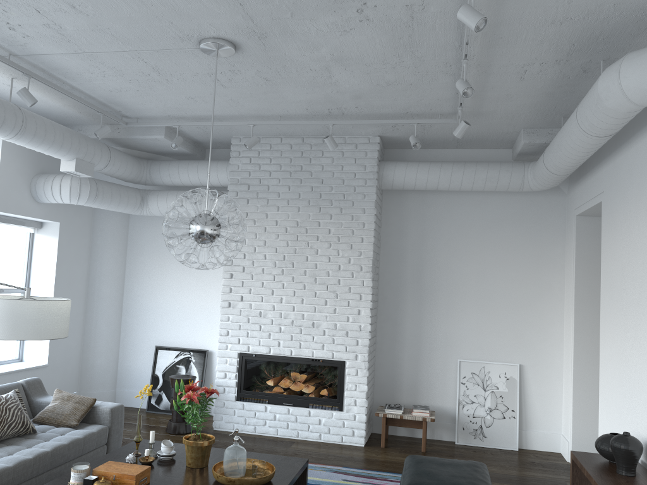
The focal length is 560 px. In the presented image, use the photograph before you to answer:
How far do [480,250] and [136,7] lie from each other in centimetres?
428

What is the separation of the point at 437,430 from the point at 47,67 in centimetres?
513

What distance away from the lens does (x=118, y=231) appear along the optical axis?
22.8 feet

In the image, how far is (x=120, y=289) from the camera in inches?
275

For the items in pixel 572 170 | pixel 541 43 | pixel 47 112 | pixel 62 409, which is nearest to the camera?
pixel 541 43

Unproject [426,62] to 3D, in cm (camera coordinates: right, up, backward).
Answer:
(73, 128, -396)

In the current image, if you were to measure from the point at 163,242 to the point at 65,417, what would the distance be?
2.91 m

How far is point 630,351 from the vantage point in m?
3.87

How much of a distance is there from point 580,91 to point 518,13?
1479mm

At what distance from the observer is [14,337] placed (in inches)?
109

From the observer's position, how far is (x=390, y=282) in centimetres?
636

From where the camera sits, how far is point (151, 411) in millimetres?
6638

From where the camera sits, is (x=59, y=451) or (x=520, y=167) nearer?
(x=59, y=451)

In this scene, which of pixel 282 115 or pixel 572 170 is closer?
pixel 572 170

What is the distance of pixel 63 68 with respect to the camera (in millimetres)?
4455

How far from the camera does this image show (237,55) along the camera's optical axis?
4023 mm

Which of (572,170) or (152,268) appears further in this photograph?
(152,268)

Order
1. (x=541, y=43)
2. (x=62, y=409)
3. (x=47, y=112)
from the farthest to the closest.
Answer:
(x=47, y=112) → (x=62, y=409) → (x=541, y=43)

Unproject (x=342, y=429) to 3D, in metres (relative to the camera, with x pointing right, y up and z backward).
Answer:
(0.19, -1.91, -5.75)

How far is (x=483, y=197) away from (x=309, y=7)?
360cm

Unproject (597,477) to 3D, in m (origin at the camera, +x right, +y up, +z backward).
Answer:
(1.54, -1.32, -3.16)

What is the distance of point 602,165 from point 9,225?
19.2ft

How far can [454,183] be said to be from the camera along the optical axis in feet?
19.2
